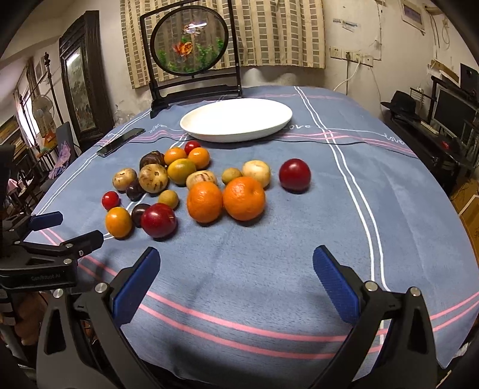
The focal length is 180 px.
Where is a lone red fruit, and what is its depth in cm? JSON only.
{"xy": [295, 175], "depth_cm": 20.9}
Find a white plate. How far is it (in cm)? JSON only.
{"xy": [236, 119], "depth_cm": 43.1}
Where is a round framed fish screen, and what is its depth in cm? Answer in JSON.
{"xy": [192, 45], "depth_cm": 48.3}
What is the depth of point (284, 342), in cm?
9.1
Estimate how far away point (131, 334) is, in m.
0.097
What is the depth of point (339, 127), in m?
0.346
